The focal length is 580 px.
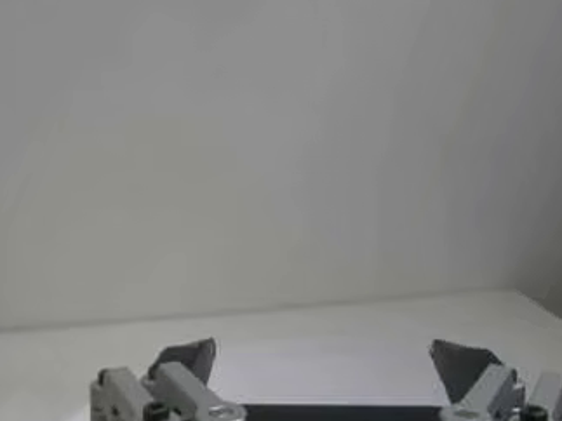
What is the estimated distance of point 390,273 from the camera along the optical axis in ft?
2.170

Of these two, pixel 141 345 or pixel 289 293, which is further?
pixel 289 293

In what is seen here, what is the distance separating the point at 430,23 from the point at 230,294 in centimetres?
37.1

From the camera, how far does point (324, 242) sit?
2.144 feet

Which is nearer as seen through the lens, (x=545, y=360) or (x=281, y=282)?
(x=545, y=360)

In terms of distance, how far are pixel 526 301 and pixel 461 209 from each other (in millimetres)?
122

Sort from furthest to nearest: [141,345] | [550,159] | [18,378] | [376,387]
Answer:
[550,159]
[141,345]
[18,378]
[376,387]

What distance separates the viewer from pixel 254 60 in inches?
24.39

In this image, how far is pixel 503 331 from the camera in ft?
1.774

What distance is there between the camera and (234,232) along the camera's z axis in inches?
25.60

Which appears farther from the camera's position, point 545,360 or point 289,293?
point 289,293

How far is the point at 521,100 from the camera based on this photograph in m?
0.632

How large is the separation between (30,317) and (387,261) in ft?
1.357

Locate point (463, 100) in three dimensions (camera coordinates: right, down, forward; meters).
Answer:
(0.202, -0.121, 0.630)

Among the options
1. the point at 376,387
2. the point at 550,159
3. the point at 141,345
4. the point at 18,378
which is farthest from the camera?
the point at 550,159

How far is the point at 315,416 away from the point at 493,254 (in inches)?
21.84

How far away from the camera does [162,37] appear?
61.5cm

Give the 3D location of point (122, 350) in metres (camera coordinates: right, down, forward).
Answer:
(-0.157, 0.139, 0.576)

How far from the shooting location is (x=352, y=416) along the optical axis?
0.157 meters

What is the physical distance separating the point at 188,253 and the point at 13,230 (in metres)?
0.196

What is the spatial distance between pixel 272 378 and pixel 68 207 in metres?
0.321

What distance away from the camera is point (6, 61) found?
2.030ft

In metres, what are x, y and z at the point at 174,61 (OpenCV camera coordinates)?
(-0.112, -0.158, 0.619)
